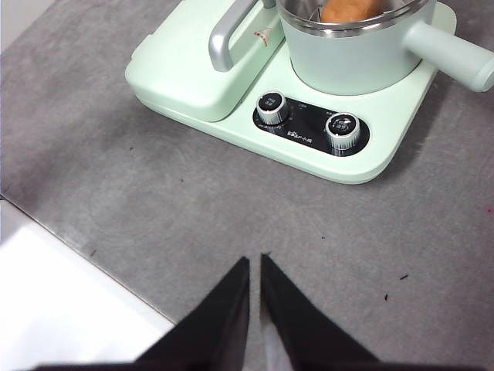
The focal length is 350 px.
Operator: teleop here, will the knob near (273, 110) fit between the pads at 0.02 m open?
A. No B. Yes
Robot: A. No
